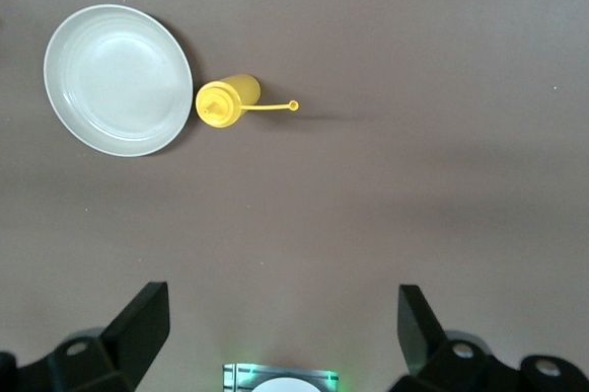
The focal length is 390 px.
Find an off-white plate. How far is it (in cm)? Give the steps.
Position in the image: (118, 72)
Endpoints: (62, 24), (175, 137)
Apparent size = √((175 − 62)² + (137 − 24)²) = 160 px
Physical size ≈ 19.9 cm
Distance from the camera = focal length × physical size ÷ apparent size = 390 × 19.9 ÷ 160 = 48.5 cm
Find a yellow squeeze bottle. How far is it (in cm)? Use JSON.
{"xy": [225, 98], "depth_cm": 38.7}
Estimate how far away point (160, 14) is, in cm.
51.0
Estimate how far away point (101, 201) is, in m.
0.58
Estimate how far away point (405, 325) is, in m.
0.14
